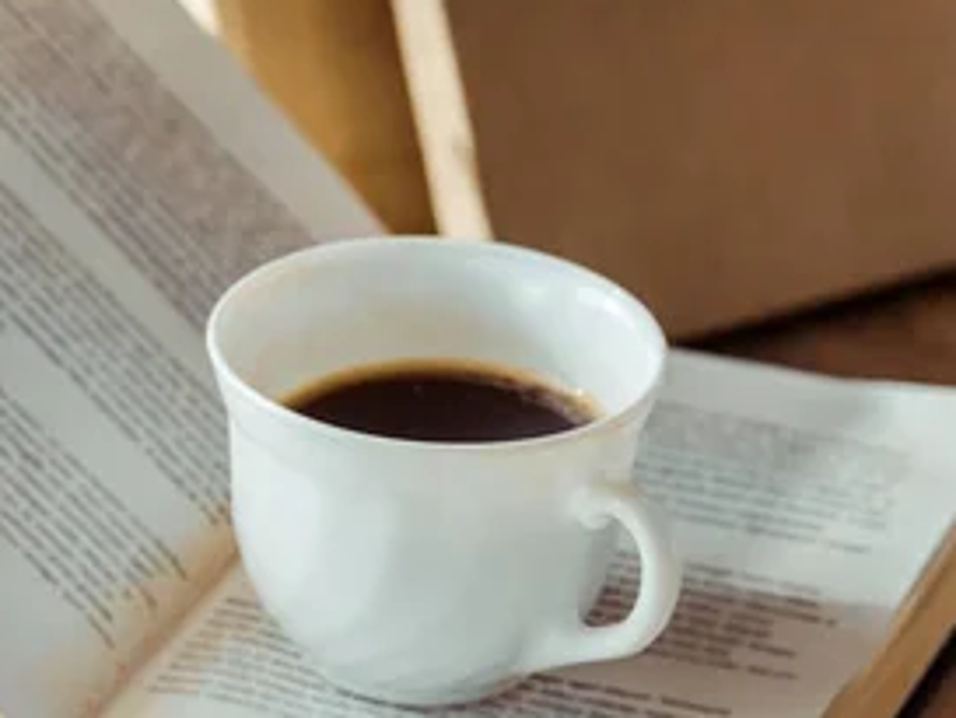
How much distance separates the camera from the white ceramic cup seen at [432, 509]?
about 26.2 in
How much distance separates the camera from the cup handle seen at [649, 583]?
about 26.5 in
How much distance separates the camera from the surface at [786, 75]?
about 33.3 in
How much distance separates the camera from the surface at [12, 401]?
about 28.8 in
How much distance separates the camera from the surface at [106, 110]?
about 30.7 in
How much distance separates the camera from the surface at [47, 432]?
about 28.8 in
